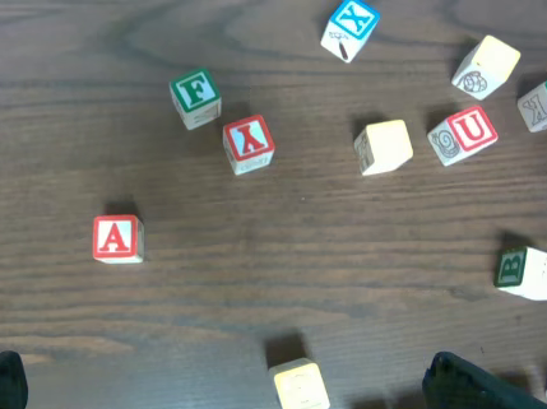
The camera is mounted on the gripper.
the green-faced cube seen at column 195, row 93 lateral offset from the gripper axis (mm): left 19
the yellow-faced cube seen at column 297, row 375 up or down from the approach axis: down
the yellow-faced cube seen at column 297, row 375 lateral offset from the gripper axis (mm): right 50
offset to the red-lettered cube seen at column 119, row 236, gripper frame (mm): left 71, down 58, forward 185
